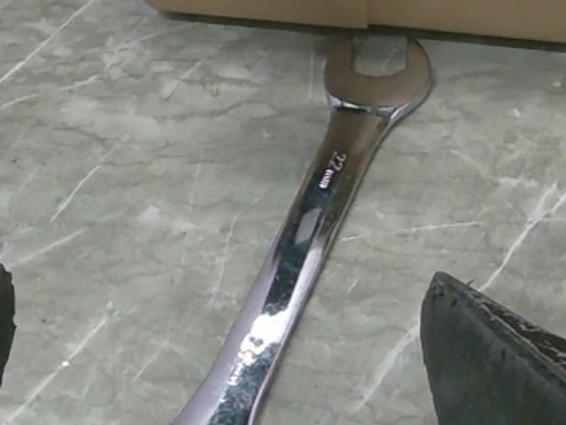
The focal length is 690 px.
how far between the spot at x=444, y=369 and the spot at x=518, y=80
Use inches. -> 7.2 inches
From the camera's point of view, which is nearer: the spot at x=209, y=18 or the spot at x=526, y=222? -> the spot at x=526, y=222
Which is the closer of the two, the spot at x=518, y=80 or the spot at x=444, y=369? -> the spot at x=444, y=369
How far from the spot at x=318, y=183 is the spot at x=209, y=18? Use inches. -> 4.3 inches
